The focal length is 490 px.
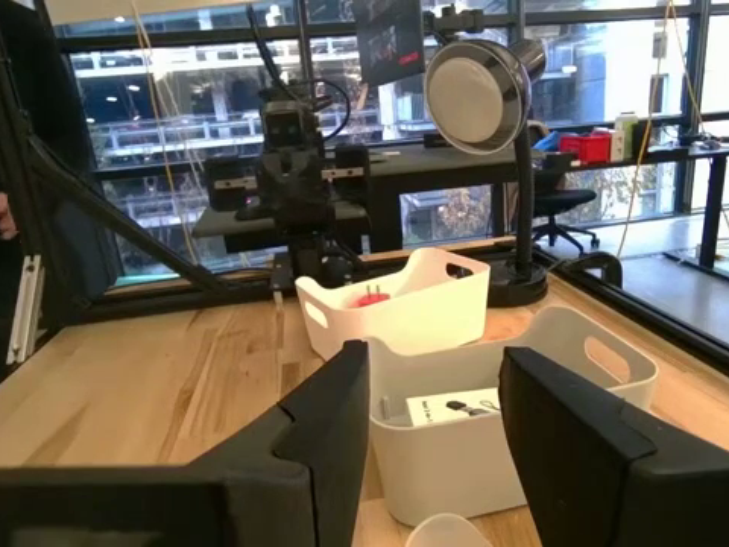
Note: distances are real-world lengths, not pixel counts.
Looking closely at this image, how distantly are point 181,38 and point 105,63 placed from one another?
0.508m

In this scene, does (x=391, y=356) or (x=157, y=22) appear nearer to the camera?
(x=391, y=356)

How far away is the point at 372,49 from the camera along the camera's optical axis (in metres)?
1.321

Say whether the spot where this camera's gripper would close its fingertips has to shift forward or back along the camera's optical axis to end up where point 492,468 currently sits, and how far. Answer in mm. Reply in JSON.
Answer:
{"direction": "forward", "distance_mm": 194}

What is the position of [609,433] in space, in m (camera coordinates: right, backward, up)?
(0.032, -0.062, -0.021)

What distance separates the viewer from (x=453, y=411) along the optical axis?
1.211ft

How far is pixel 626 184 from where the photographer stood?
11.380ft

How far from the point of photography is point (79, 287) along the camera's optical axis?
2.399 ft

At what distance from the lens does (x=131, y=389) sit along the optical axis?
530 mm

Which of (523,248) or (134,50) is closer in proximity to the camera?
(523,248)

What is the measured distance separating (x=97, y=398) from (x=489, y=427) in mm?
415

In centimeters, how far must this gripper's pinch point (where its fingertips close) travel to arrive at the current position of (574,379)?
3.3

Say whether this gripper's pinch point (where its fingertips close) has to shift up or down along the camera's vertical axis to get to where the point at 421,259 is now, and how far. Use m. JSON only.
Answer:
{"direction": "up", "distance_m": 0.038}

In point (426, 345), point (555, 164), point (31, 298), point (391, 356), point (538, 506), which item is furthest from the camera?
point (555, 164)

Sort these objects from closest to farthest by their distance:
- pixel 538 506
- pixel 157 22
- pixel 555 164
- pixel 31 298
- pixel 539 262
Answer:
1. pixel 538 506
2. pixel 31 298
3. pixel 539 262
4. pixel 555 164
5. pixel 157 22

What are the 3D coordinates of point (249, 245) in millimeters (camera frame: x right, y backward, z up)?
(-225, -987, 55)

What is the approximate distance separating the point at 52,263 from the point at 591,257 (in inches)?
29.95

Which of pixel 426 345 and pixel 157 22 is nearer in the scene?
pixel 426 345

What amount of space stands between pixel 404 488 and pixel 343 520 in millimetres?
249

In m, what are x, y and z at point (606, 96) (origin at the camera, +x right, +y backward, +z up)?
(1.741, -3.416, 1.269)

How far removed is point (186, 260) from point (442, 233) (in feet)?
8.609

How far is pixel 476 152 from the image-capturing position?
571mm

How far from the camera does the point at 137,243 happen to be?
2.383 feet

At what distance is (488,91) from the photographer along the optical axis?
52.0cm

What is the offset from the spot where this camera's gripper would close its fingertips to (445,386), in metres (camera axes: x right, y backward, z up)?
(0.055, -0.320, -0.081)

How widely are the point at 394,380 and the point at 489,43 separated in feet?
1.201

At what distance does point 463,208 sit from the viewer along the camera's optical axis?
3.188m
